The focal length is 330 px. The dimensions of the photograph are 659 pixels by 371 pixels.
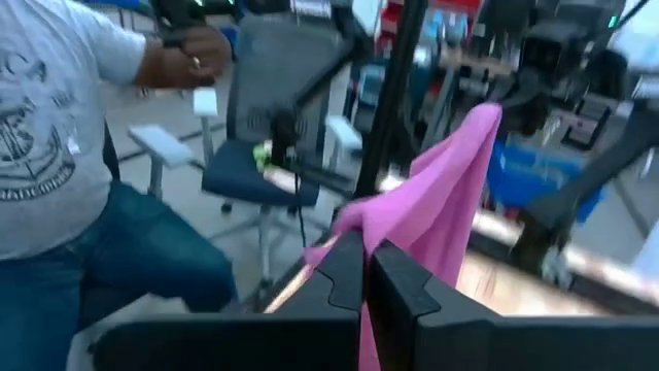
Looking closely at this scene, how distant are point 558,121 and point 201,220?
5.946ft

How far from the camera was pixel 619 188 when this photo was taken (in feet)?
10.49

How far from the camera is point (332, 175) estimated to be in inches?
33.04

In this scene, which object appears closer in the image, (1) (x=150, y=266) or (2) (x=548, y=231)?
(2) (x=548, y=231)

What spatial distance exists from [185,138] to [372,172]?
240.5 cm

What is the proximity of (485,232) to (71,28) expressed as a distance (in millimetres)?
947

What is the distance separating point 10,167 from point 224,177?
809 mm

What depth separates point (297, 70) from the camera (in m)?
1.55

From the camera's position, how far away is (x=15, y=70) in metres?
0.57

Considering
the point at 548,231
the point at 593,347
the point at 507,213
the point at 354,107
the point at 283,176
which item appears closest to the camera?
the point at 593,347

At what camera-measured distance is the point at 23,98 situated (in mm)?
580

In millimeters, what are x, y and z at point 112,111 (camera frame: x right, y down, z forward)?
(-1910, -662, 2895)

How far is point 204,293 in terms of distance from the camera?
887 mm

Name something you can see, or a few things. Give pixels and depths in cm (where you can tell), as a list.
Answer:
- grey shirt (46, 124): 61.8 cm
- cloth (443, 207)

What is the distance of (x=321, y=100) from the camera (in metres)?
1.54

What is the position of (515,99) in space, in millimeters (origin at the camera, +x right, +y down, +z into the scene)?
(208, -99, 371)

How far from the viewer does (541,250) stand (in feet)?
2.11

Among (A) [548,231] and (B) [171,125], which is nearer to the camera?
(A) [548,231]
